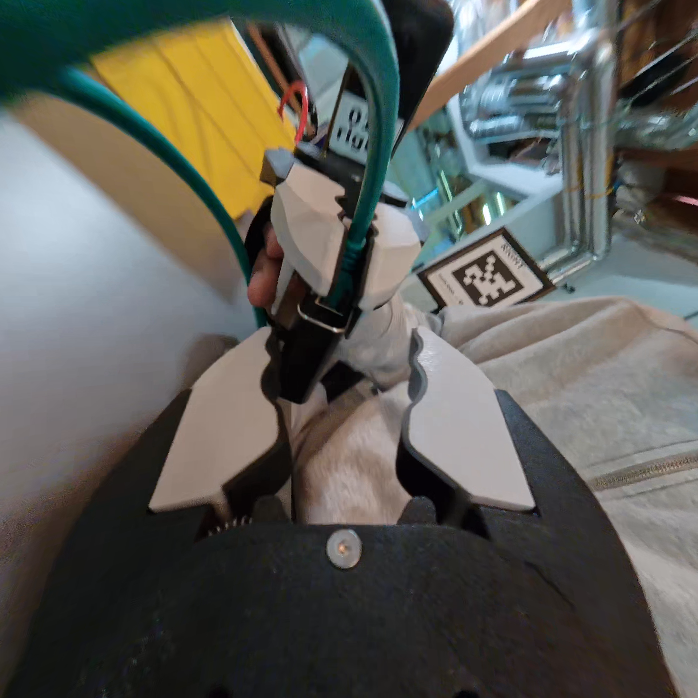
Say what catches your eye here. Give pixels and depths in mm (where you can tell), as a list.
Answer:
- green ethernet cord (377, 151)
- grey sleeve (548, 396): 272 mm
- black-and-white marker card (487, 275): 856 mm
- small black switch (302, 358): 125 mm

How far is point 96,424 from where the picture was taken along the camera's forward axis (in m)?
0.11

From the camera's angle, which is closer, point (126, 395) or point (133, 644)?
point (133, 644)

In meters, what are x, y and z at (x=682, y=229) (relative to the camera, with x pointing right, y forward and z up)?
(2.756, 2.417, 0.989)

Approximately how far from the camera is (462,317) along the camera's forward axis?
39.6cm

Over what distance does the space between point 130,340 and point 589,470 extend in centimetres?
30.9

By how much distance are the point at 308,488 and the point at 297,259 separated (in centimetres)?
18.6

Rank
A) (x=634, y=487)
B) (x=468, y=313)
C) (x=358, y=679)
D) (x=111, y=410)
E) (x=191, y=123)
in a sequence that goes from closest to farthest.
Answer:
(x=358, y=679) < (x=111, y=410) < (x=634, y=487) < (x=191, y=123) < (x=468, y=313)

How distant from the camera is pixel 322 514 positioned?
20.9 centimetres

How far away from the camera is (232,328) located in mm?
218

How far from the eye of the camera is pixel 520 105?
2642mm

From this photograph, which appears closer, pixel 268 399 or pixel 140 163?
pixel 268 399

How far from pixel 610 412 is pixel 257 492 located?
287 mm

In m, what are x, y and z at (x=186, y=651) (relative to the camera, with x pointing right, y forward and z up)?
(-0.022, 0.040, -0.041)

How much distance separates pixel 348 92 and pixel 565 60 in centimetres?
283.1

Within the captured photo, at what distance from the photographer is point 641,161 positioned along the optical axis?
2266 mm

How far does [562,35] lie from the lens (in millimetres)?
2328

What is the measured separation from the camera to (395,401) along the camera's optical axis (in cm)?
31.4
